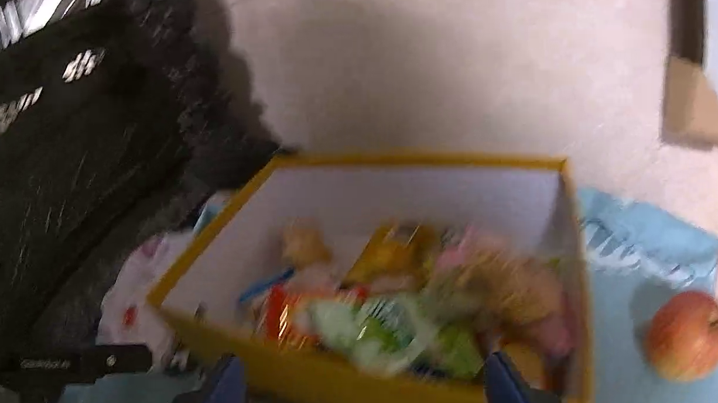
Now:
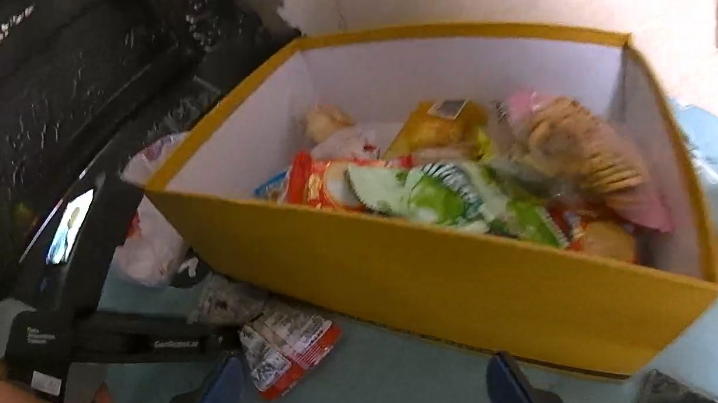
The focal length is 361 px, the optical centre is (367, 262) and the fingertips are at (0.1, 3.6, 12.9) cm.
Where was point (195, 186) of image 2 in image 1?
[187, 299]
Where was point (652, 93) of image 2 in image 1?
[571, 225]
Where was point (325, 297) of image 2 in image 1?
[296, 399]
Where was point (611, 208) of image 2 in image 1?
[523, 333]
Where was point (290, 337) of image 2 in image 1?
out of view
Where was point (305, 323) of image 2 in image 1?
out of view
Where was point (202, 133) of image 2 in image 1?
[193, 252]
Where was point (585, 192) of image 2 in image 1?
[502, 321]
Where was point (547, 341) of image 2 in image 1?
out of view
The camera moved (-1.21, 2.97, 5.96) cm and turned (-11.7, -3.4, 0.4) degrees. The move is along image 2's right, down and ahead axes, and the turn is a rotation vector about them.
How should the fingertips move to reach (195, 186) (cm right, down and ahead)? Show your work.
In image 1: (187, 299)
Lens distortion: too large to triangulate
Depth by eye: about 26.0 cm
Right of the camera: about -13.7 cm
Down from the camera: about -6.1 cm
From the fingertips = (right, down, depth) - fingertips = (-13.7, -6.1, 26.0) - (0.1, 3.6, 12.9) = (-13.8, -9.7, 13.1) cm
Would closing now pinch that exact spot? no
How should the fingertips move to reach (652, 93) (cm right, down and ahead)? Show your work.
In image 1: (571, 225)
Lens distortion: too large to triangulate
Depth by eye: about 15.1 cm
Right of the camera: about 17.5 cm
Down from the camera: about -10.4 cm
From the fingertips = (right, down, depth) - fingertips = (17.5, -10.4, 15.1) - (0.1, 3.6, 12.9) = (17.4, -14.0, 2.2) cm
Would closing now pinch that exact spot? no
